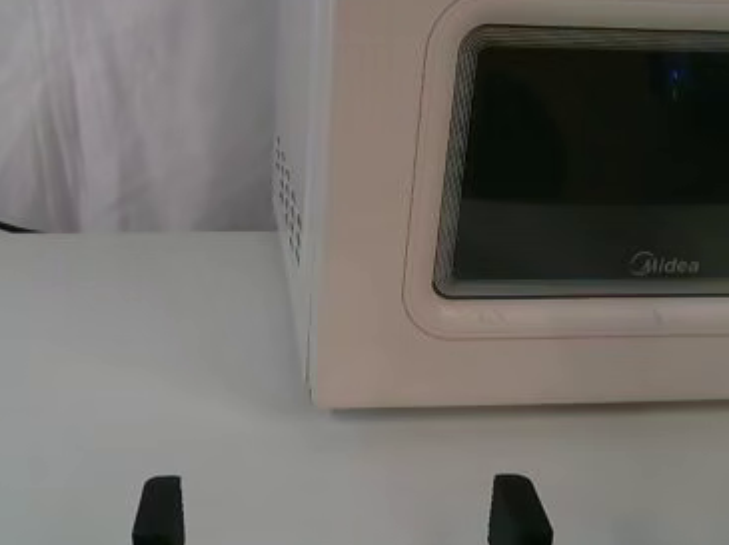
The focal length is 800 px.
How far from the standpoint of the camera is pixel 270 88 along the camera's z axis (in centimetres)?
64.9

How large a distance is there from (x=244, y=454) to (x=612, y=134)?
222 mm

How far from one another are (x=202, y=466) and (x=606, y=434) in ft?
0.654

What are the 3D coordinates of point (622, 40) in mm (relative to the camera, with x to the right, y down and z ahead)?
(107, -97, 335)

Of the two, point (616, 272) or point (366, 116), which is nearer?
point (366, 116)

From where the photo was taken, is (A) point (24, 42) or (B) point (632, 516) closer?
(B) point (632, 516)

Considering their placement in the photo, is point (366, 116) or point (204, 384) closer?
point (366, 116)

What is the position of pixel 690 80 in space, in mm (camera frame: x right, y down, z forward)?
(141, -84, 352)

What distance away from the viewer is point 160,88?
2.075 feet

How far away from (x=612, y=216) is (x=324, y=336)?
14.4 centimetres

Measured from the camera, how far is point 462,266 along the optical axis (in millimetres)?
372

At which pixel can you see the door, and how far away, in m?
(666, 158), 0.369 m

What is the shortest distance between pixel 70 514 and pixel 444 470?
16.6 cm

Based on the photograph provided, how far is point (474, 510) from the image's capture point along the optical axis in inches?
13.78

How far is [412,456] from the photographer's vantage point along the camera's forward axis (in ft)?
1.254

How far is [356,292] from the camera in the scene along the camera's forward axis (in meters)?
0.364

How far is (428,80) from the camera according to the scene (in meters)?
0.326

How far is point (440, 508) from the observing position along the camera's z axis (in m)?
0.350
